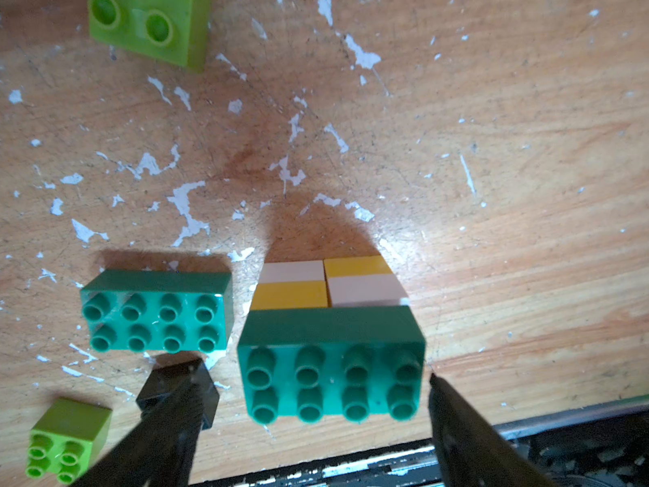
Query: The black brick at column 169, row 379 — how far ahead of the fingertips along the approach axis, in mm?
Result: 41 mm
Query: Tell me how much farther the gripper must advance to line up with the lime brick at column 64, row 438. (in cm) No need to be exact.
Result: 3 cm
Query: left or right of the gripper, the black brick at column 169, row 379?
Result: left
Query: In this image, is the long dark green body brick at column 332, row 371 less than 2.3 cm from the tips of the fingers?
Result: yes
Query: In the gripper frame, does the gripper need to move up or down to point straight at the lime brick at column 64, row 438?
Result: down
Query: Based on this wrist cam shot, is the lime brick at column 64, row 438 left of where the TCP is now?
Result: yes
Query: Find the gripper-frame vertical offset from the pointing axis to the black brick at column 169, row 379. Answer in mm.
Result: 49 mm down
